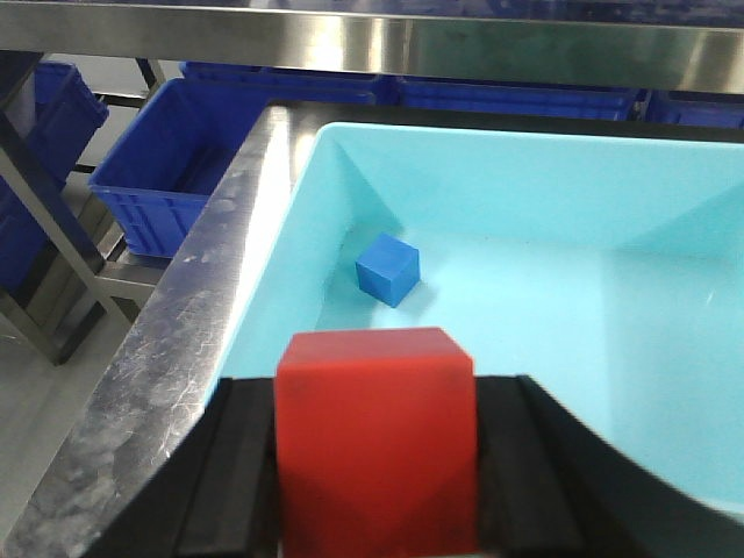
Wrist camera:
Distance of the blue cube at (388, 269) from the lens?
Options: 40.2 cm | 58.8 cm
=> 40.2 cm
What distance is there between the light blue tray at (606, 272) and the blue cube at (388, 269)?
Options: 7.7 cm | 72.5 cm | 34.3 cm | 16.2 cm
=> 16.2 cm
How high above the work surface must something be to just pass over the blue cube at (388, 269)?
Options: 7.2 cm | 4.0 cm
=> 4.0 cm
